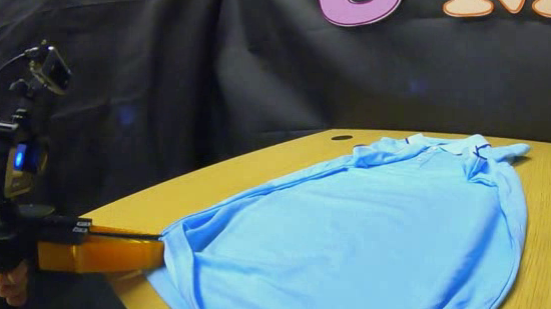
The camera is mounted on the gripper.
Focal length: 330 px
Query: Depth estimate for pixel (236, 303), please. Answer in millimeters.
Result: 198 mm
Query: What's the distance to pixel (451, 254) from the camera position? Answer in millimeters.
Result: 202 mm
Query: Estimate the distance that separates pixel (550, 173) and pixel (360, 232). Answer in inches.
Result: 12.9 in
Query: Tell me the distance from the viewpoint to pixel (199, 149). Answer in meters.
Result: 1.071 m
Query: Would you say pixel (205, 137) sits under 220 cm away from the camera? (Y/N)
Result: Y
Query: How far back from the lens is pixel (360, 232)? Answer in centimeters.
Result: 27.3 cm
